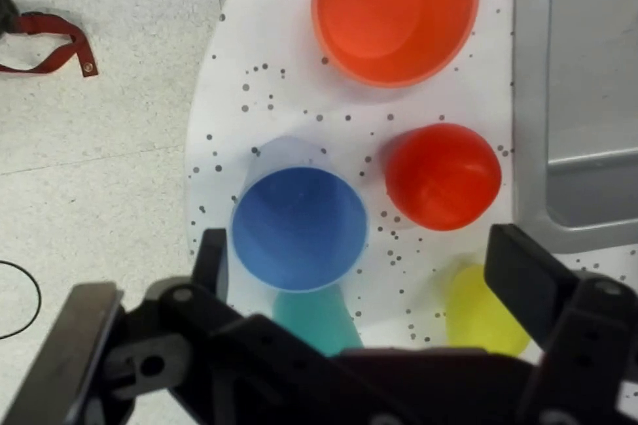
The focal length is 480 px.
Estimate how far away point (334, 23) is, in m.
0.20
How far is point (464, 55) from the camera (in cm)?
20.9
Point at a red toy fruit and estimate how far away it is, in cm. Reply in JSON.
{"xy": [443, 176], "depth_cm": 19.2}
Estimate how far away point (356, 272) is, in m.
0.24
